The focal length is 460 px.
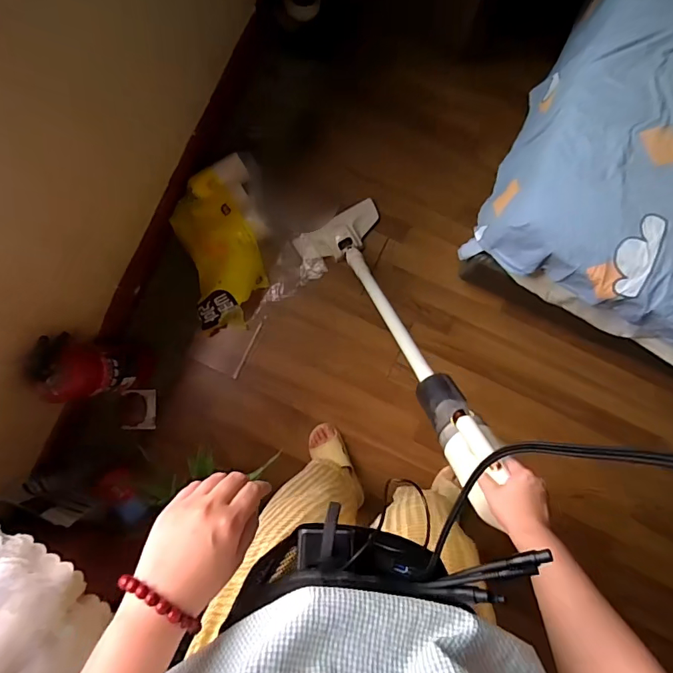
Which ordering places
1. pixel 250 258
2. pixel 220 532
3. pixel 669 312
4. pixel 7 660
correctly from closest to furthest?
pixel 220 532
pixel 7 660
pixel 669 312
pixel 250 258

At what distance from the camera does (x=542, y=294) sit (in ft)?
3.469

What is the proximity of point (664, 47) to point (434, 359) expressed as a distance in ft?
2.993

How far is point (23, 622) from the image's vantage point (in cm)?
59.0

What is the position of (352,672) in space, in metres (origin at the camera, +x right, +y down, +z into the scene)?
(0.011, 0.221, 0.299)

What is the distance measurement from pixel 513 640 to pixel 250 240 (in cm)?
113.4

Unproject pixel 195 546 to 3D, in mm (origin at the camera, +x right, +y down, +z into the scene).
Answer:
(-107, 160, 346)

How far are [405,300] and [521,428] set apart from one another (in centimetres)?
57.0

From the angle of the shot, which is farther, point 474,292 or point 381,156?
point 381,156

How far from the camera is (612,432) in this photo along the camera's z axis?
140.5cm

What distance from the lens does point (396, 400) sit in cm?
132.9

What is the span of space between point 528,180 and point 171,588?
100.2 centimetres

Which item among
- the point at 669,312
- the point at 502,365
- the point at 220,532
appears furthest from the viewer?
the point at 502,365

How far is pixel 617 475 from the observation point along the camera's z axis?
5.026ft

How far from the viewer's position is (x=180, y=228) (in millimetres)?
1310

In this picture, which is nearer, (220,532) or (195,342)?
(220,532)

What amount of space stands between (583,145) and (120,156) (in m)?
1.022

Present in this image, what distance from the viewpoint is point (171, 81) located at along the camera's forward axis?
3.610 ft

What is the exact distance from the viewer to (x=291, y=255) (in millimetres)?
1336

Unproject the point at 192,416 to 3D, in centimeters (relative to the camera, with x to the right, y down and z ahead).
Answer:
(-43.1, 23.9, 136.6)

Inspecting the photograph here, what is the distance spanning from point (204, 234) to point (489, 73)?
0.942 meters

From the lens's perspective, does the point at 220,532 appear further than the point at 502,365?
No

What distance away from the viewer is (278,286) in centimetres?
134.8
